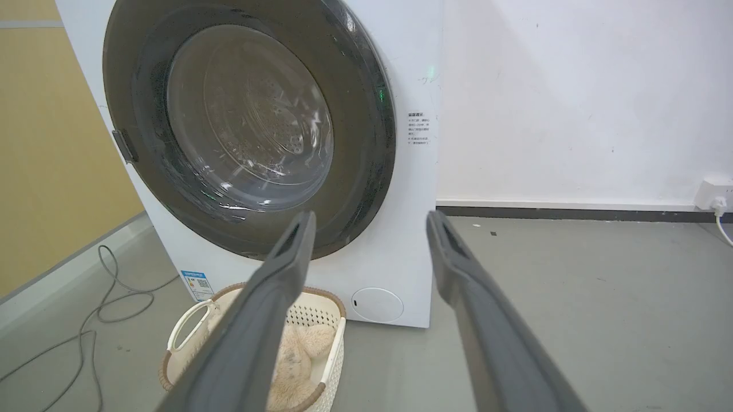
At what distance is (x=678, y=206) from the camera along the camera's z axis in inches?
33.81

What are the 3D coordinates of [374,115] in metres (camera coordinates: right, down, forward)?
(0.012, -0.118, 0.364)

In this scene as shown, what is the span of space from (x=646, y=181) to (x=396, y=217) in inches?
35.98

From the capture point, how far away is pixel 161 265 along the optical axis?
3.107 feet

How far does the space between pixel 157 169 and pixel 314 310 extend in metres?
0.408

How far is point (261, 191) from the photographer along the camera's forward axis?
56.3cm

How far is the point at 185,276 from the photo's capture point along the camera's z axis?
0.688m

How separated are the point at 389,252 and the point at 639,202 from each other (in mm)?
928

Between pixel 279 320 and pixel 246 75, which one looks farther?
pixel 246 75

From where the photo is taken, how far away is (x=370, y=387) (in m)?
0.551

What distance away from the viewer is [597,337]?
0.598m

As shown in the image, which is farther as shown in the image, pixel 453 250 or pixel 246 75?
pixel 246 75

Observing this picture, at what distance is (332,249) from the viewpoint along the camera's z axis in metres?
0.496

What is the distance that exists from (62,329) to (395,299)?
92.8 cm

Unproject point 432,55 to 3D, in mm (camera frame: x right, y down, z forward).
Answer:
(86, -194, 354)

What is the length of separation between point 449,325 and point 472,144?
0.555 meters

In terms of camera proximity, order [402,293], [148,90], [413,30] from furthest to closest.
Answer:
[402,293], [148,90], [413,30]

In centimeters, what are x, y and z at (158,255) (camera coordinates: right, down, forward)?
(-75.5, 17.9, 99.6)

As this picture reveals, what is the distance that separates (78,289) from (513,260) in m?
1.385

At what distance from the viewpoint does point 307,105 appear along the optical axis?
1.491ft

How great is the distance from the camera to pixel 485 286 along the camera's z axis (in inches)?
3.05

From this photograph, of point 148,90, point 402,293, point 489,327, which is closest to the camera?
point 489,327

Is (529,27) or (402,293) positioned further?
(529,27)
